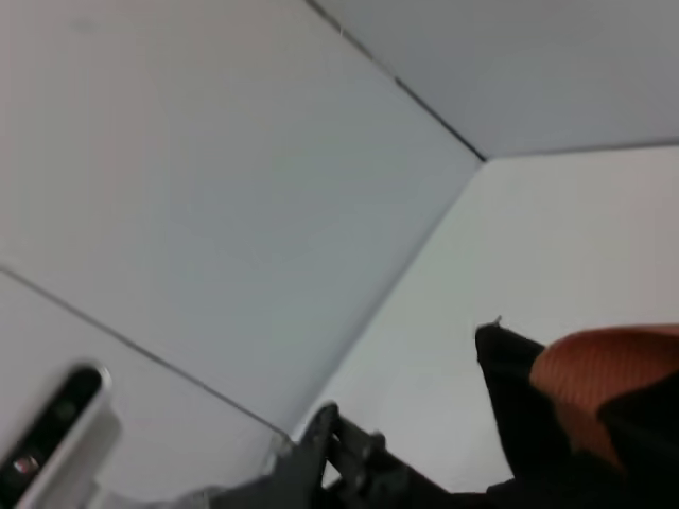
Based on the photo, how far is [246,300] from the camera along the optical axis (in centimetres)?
73.0

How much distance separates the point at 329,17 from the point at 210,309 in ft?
1.141

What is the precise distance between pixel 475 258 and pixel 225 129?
0.976ft

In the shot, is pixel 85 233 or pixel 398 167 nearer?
pixel 85 233

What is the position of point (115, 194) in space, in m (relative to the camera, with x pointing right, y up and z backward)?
(-0.237, 0.063, -0.662)

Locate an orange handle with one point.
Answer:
(593, 370)

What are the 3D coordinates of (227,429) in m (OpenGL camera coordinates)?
(-0.138, -0.201, -0.747)

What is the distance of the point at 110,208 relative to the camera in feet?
2.172

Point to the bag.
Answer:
(509,382)

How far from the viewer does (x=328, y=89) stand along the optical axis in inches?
28.52

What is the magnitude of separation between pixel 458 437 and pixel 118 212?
406mm

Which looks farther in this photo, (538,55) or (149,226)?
(149,226)

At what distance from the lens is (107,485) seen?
0.708 metres

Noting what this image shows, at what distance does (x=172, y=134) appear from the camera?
2.206 feet

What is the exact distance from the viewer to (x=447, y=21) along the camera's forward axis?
59.1 cm

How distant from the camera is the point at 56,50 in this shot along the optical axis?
0.622 meters

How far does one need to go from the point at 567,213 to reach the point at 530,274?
0.216 feet

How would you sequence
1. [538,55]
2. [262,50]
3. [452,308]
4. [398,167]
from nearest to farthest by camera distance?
[538,55]
[452,308]
[262,50]
[398,167]

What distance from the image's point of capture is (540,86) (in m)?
0.581
